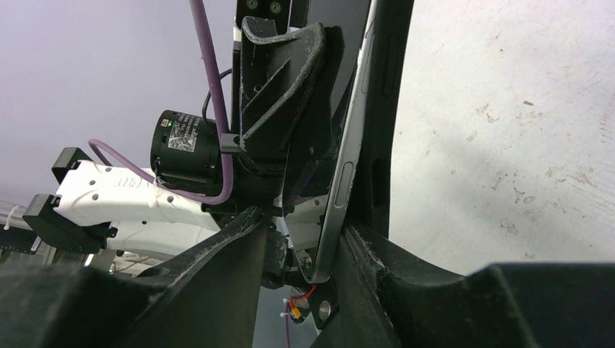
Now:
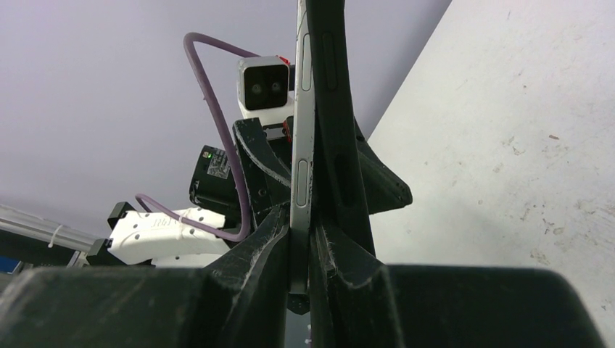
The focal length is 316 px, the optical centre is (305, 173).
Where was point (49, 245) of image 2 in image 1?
[5, 227]
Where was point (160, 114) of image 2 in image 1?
[119, 83]
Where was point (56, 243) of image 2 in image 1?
[13, 225]
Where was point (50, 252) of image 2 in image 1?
[8, 233]
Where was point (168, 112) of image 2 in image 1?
[127, 81]
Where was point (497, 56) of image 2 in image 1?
[474, 19]
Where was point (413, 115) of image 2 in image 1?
hidden
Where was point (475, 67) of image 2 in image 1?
[452, 30]
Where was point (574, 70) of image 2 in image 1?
[552, 31]
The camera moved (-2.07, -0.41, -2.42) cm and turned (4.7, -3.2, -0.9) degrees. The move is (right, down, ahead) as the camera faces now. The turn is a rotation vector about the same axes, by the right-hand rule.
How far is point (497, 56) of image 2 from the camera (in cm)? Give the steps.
In image 1: (474, 19)
Lens distortion: small
Corrected for the turn = (474, 19) rotated by (-4.7, 3.2, 0.9) degrees = (493, 48)
Shift in y = 48 - 56 = -8 px, too small to triangulate
Estimated depth: about 48.6 cm
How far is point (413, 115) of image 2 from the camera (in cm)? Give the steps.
In image 1: hidden, so can't triangulate
Estimated depth: about 62.2 cm
